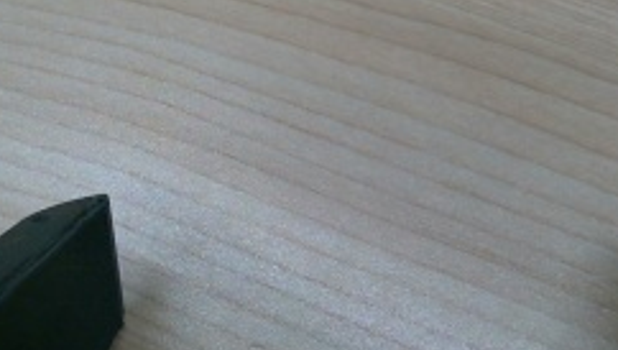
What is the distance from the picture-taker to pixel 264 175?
0.110 metres

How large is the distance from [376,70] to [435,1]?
0.96 inches

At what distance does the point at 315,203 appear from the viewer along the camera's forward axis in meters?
0.107

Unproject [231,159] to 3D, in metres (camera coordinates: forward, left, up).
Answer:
(0.112, 0.015, 0.003)

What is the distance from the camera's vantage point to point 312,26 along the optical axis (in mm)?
126

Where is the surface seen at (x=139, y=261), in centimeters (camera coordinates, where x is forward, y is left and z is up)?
(10.4, 3.1, -1.6)

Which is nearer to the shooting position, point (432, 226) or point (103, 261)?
point (103, 261)

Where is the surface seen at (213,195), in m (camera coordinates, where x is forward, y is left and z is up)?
(0.109, 0.018, -0.004)

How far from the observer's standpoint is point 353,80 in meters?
0.119

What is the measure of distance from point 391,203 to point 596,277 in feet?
0.130

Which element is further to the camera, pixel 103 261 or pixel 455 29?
pixel 455 29

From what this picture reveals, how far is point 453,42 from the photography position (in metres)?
0.123

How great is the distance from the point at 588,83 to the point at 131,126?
0.319 feet

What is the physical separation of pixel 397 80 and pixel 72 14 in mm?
77

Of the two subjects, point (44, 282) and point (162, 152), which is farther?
point (162, 152)

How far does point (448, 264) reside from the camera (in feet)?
0.330

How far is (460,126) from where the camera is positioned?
11.3 centimetres

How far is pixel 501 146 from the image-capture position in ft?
0.362

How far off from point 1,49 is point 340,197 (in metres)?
0.084

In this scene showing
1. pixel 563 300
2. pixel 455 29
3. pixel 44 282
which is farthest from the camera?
pixel 455 29

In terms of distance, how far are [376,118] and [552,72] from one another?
0.040m

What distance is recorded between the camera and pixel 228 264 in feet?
0.339

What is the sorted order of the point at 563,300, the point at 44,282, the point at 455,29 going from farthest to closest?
the point at 455,29 → the point at 563,300 → the point at 44,282
